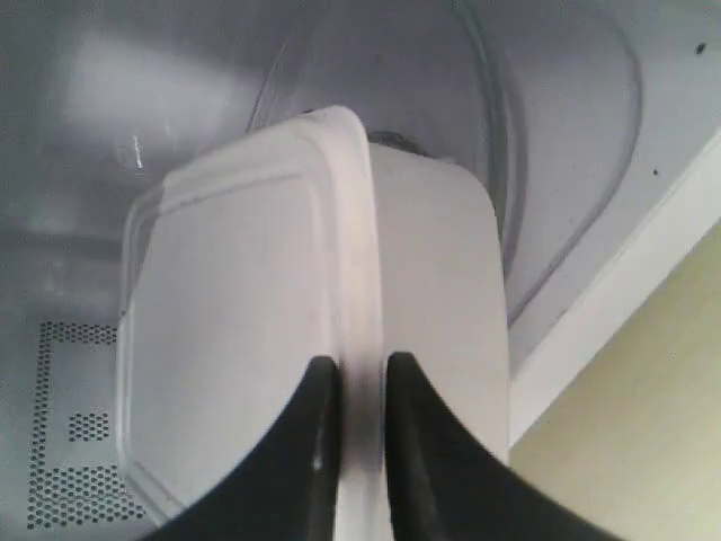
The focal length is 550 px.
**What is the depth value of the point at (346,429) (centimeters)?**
The point at (346,429) appears at a camera distance of 11.6 centimeters.

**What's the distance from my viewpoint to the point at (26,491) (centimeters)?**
The point at (26,491) sits 26.5 centimeters from the camera.

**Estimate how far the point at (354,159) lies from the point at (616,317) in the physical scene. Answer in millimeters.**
Measured in 3D, the distance from the point at (616,317) to the point at (354,159) is 105 millimeters.

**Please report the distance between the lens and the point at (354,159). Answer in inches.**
From where the picture was taken, the point at (354,159) is about 5.4 inches away.

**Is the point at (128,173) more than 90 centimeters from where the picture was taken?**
No.

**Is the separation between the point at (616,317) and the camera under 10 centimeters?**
No.

